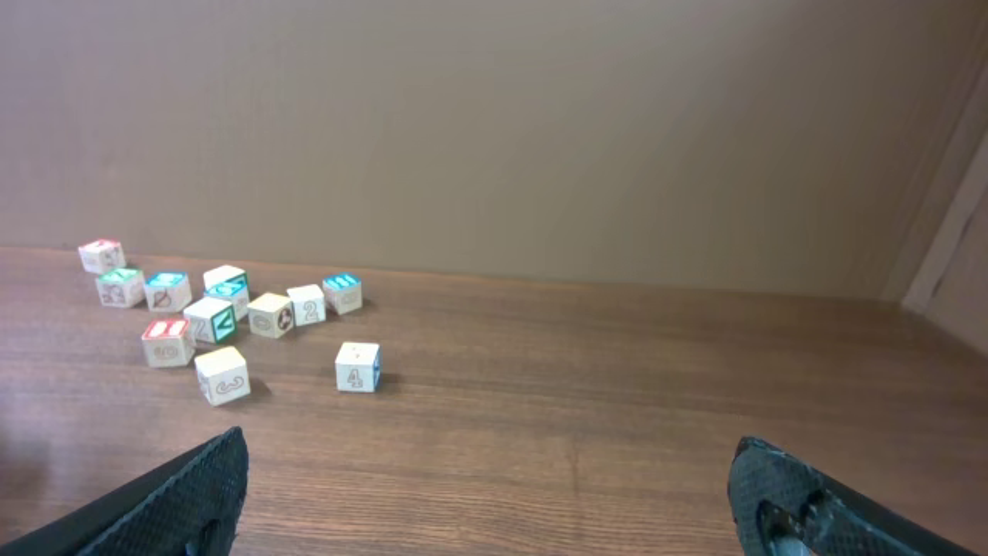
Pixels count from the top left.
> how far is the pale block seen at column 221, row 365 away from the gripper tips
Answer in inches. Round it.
14 in
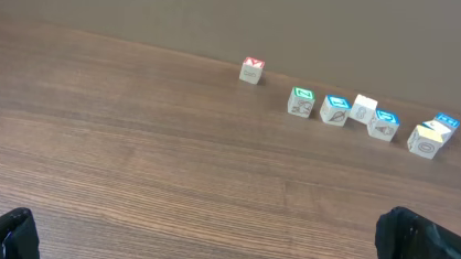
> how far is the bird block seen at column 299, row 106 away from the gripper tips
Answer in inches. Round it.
17 in
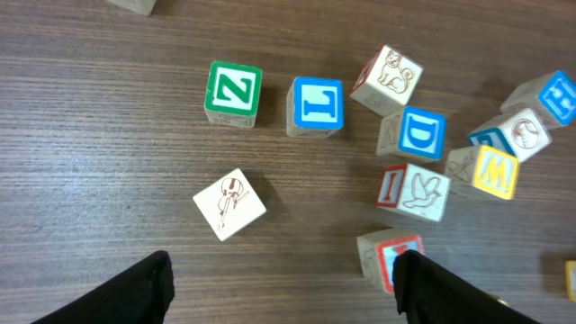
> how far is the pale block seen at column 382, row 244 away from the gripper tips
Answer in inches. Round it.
4 in
